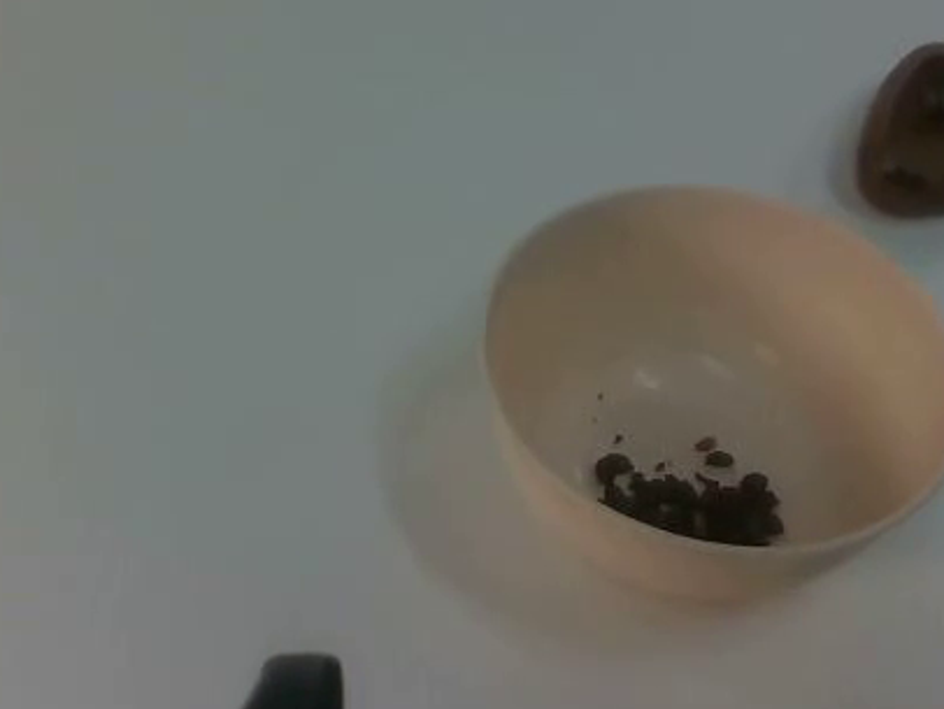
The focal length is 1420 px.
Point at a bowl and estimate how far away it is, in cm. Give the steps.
Pixel: (794, 310)
Edge pixels: (519, 483), (905, 277)
Apparent span = sqrt((905 - 519)**2 + (483 - 277)**2) = 438 px
True span ~ 14.4 cm
Depth = focal length * true span / apparent span = 1420 * 14.4 / 438 = 46.7 cm
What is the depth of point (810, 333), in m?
0.489
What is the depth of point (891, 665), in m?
0.444
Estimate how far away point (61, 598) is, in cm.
45.0
